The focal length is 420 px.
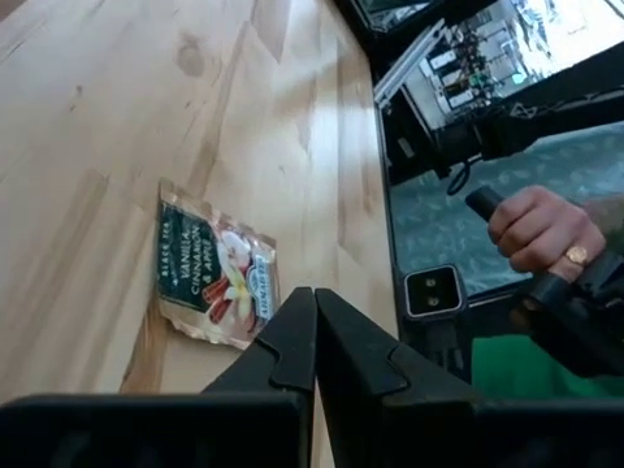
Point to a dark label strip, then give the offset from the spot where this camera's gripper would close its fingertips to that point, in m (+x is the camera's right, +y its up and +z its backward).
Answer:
[213, 264], offset (-0.045, 0.007, -0.071)

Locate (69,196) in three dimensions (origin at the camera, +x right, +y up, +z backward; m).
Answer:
(-0.081, 0.012, -0.134)

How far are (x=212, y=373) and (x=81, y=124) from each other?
106 millimetres

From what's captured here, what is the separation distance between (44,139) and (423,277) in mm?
298

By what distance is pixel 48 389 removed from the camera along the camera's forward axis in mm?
109

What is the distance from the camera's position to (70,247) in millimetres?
129

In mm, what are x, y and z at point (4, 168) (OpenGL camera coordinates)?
(-92, 20, -119)

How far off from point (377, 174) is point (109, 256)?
35.9 cm

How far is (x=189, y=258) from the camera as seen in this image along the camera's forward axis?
0.557 feet

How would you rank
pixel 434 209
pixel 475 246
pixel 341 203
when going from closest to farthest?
pixel 341 203 → pixel 475 246 → pixel 434 209

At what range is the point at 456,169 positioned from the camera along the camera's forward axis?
2.609 ft

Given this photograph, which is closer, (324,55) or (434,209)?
(324,55)

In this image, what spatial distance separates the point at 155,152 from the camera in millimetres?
177

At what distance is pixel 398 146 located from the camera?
2.447 ft

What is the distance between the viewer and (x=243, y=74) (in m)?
0.274

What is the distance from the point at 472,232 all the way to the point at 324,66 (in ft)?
6.463

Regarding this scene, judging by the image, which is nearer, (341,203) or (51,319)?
(51,319)

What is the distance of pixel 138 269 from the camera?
0.149m
